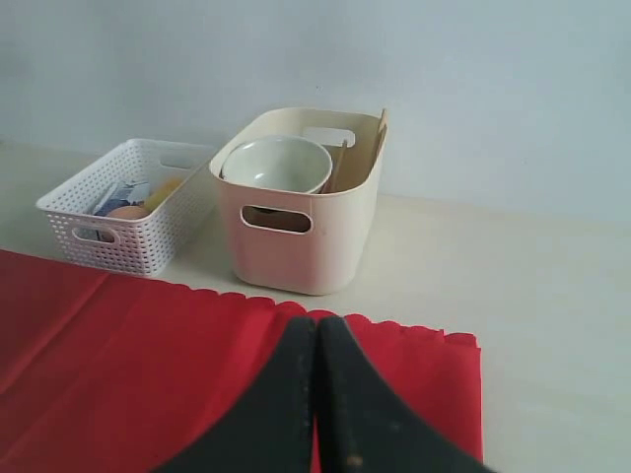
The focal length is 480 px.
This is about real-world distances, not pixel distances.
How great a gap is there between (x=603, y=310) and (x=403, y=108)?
0.36m

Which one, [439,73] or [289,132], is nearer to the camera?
[439,73]

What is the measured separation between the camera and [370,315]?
21.17 inches

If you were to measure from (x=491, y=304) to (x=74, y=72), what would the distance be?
752mm

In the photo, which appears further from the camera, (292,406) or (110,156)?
(110,156)

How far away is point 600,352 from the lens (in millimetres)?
496

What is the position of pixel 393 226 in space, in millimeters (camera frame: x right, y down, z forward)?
(115, 13, 694)

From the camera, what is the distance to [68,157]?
0.91 m

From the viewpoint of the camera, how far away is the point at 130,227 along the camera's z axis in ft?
1.80

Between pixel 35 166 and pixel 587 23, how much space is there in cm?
88.1

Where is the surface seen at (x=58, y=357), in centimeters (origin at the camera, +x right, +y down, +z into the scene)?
(-25.2, 13.9, 48.6)

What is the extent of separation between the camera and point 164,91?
0.80m

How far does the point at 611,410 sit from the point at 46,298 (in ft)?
1.93

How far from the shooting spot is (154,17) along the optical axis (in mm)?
731

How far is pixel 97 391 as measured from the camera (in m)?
0.45

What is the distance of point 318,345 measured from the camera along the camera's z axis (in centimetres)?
9.9

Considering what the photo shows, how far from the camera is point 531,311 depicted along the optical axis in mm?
546

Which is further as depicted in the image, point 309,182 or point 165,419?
point 309,182

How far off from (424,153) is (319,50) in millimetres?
211

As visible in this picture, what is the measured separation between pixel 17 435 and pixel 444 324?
0.41m

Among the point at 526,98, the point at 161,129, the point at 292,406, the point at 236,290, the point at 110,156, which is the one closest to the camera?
the point at 292,406

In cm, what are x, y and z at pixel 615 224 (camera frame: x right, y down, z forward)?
(42.8, 1.0, 69.5)

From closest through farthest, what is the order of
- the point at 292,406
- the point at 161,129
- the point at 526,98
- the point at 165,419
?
the point at 292,406, the point at 165,419, the point at 526,98, the point at 161,129
